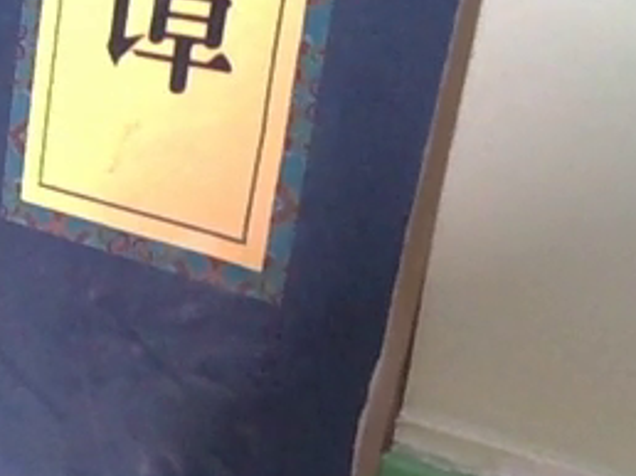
<question>Measure how far the point at 568,289 and the point at 228,346 are from each other. Use centimetres. Roughly is fine.</question>
<answer>3 cm</answer>
<question>8 cm — is the point at 80,67 closer than that to the camera?</question>
<answer>no</answer>
<question>Quick check: how far is the point at 301,467 from the point at 546,57 in centimetres? Roughly is fine.</question>
<answer>4 cm</answer>
<question>what is distance of the point at 568,289 to the camera
Use centimetres. Roughly is fine.</question>
<answer>9 cm</answer>
<question>What's the depth of the point at 301,467 in this frame in centimetres? Roughly is fine.</question>
<answer>10 cm</answer>
<question>Kindly provide the distance between the point at 80,67 and the point at 195,395. Use centimetres. Roughly is fine.</question>
<answer>4 cm</answer>
<question>Taking 5 cm as the threshold, is the point at 459,82 beyond it from the camera?</question>
<answer>yes</answer>
